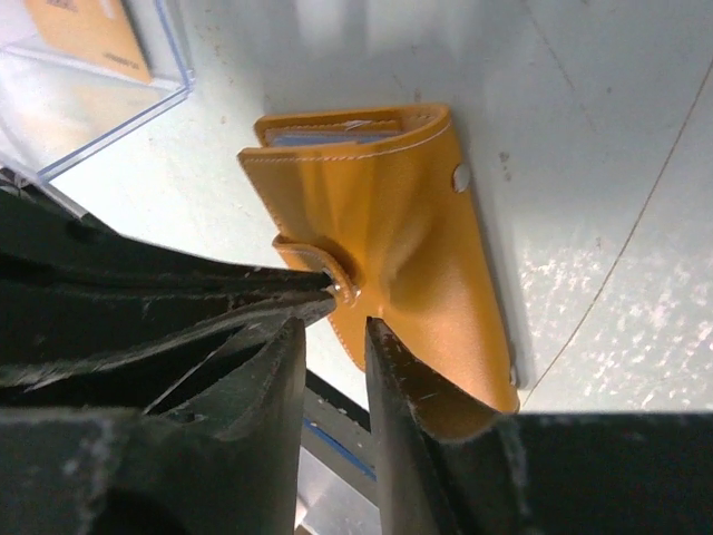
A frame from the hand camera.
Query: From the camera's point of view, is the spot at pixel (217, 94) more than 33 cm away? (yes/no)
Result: No.
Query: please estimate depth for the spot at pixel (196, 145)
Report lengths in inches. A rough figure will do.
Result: 8
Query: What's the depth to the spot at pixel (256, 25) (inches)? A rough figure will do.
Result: 5
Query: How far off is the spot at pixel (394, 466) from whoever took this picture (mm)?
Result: 86
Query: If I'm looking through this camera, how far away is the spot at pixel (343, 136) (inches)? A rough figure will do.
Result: 5
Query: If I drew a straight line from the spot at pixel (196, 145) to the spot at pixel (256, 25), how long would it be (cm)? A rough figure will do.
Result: 8
